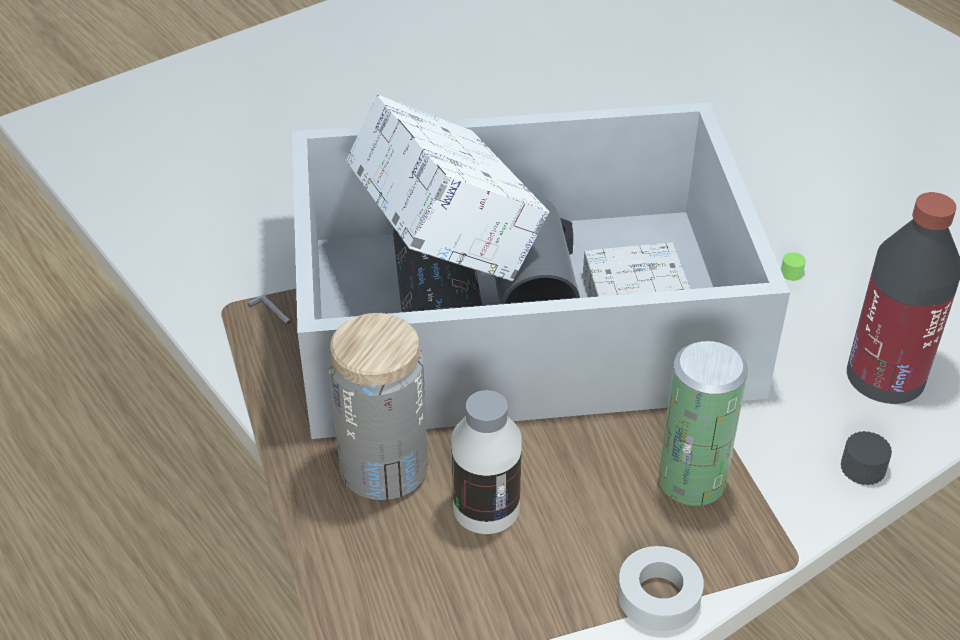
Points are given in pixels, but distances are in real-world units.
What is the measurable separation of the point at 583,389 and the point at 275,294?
0.309 metres

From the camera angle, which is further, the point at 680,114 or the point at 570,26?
the point at 570,26

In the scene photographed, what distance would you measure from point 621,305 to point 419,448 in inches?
7.45

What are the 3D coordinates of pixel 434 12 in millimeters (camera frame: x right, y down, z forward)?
(-53, -360, 1581)

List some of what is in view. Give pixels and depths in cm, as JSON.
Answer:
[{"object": "bottle", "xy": [906, 305], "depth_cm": 105.3}]

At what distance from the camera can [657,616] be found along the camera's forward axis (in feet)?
3.128

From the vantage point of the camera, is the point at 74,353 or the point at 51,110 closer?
the point at 51,110

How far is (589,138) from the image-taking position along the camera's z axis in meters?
1.231

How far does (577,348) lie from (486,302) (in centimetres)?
17.0

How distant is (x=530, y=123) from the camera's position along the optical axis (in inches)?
47.70

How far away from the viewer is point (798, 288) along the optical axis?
123.1 centimetres

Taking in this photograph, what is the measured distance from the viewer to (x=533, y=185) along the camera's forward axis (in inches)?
49.62

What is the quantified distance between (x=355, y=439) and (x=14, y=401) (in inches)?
53.09

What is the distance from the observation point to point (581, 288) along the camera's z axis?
4.020 ft

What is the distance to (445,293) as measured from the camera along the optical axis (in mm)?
1118

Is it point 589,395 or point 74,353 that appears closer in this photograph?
point 589,395

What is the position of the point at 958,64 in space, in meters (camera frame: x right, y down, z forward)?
(0.531, -0.283, 1.499)

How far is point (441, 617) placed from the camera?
3.194ft
